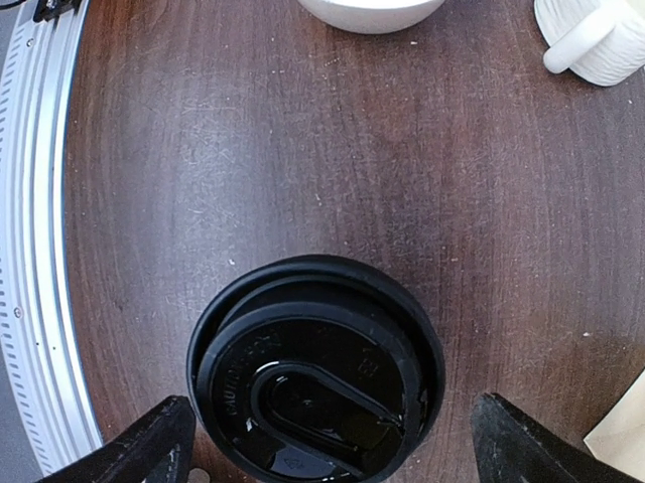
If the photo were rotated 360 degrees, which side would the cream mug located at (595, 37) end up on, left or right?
right
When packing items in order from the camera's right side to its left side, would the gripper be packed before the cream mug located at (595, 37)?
no
